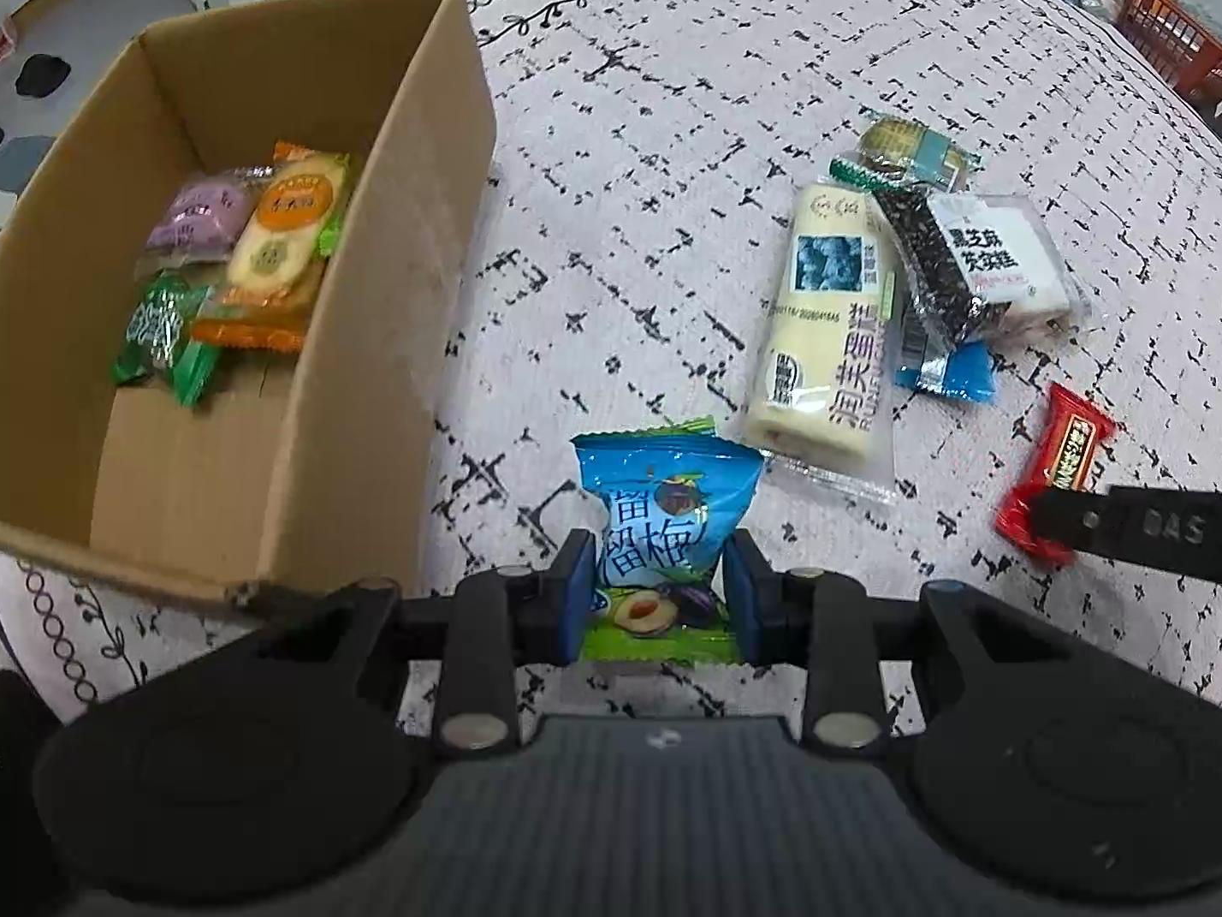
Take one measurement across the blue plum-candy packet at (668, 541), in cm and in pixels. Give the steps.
Actual size ~ 5.4 cm
Edge pixels: (668, 431), (668, 659)
Size in the image = 659 - 431 = 228 px
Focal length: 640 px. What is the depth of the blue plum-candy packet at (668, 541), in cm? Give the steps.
Depth = focal length * actual size / size in the image = 640 * 5.4 / 228 = 15.2 cm
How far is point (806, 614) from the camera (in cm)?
9.9
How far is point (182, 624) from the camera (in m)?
0.174
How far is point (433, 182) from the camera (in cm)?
17.6
